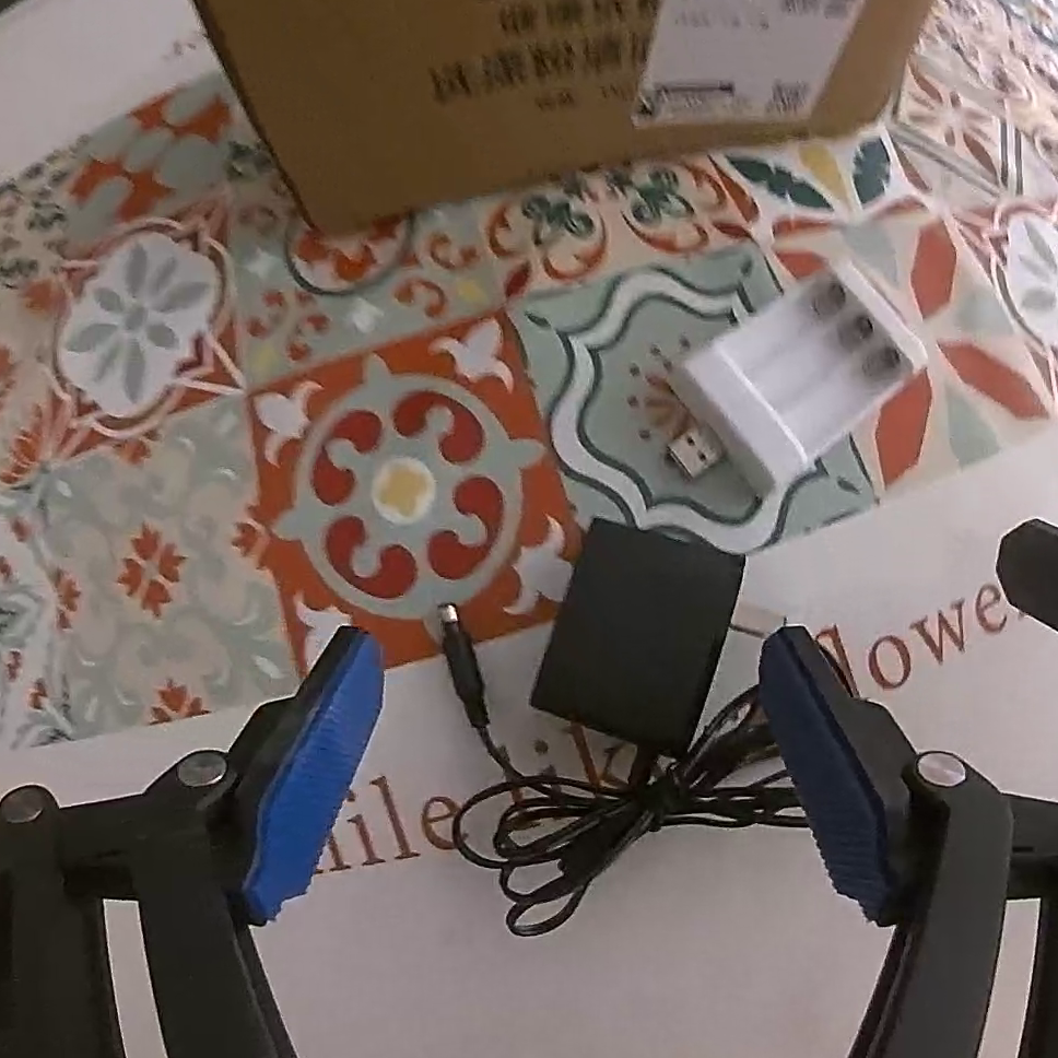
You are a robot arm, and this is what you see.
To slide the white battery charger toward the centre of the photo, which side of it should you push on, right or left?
Right
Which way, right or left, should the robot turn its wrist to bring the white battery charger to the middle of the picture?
Right
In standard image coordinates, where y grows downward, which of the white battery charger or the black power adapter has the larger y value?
The black power adapter
